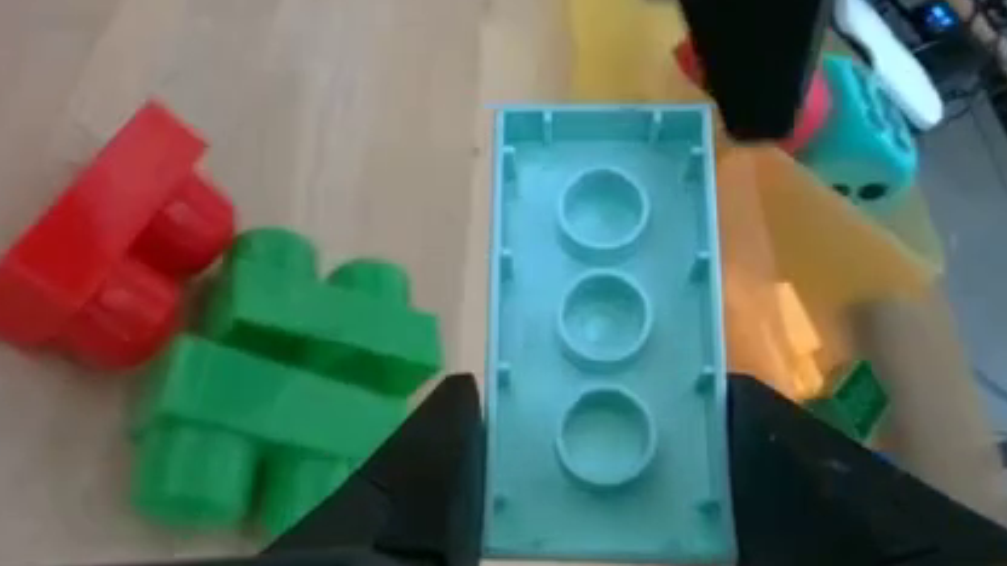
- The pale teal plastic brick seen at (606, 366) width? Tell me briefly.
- Around 3.1cm, I'd say.
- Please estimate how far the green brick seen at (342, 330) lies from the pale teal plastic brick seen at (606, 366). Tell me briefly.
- Best guess: 12.6cm.
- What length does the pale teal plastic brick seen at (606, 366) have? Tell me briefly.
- 6.3cm.
